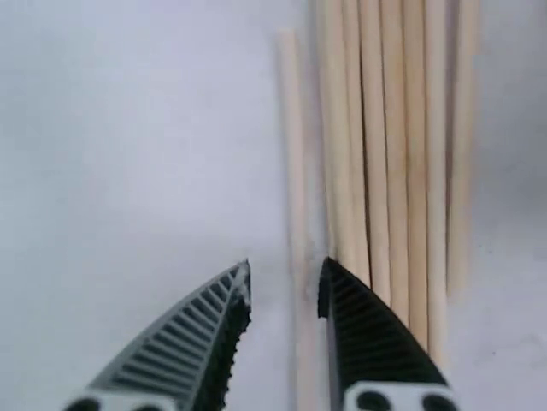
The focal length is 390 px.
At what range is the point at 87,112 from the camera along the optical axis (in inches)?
5.70

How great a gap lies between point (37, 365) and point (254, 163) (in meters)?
0.139

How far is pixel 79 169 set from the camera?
15.1cm

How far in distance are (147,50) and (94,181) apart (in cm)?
5.4

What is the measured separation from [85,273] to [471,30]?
0.165 meters

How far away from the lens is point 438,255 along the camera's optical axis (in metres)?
0.134

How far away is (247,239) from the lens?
0.473 feet

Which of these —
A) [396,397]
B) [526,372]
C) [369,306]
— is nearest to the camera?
[396,397]

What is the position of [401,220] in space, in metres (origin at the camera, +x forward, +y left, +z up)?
(0.133, -0.043, -0.005)

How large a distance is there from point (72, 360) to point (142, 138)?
0.106m

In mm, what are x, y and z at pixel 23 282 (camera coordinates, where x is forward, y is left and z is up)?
(167, 108, -32)

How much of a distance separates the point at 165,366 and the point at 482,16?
129 millimetres

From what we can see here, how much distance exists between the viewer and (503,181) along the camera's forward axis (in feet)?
0.417

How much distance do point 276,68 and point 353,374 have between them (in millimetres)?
94

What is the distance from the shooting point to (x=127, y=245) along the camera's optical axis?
154 millimetres

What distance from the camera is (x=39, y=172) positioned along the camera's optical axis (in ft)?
0.508

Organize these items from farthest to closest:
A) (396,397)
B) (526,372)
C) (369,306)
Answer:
1. (526,372)
2. (369,306)
3. (396,397)

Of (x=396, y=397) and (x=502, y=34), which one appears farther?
(x=502, y=34)

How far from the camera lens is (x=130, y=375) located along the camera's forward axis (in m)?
0.083

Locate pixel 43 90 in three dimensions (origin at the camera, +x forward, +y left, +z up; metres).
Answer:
(0.146, 0.087, 0.044)

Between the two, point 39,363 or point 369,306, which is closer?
point 369,306

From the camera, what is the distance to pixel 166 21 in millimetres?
131
